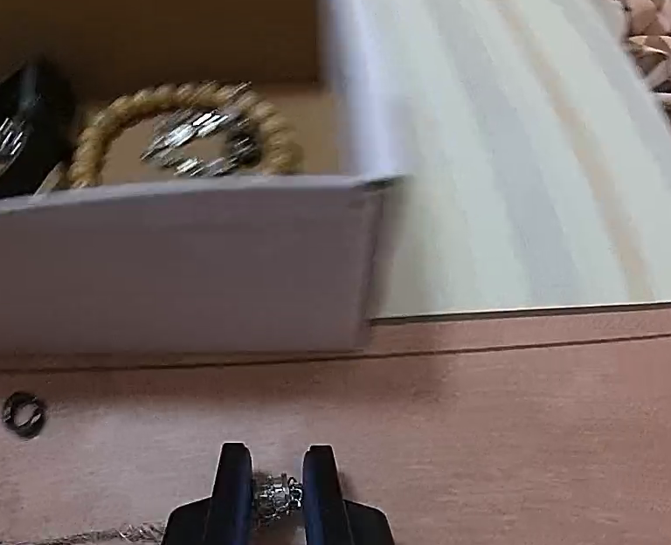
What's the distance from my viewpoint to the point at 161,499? Approximately 12.3 cm
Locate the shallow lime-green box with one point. I don't see a shallow lime-green box.
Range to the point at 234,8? Approximately 17.3 cm
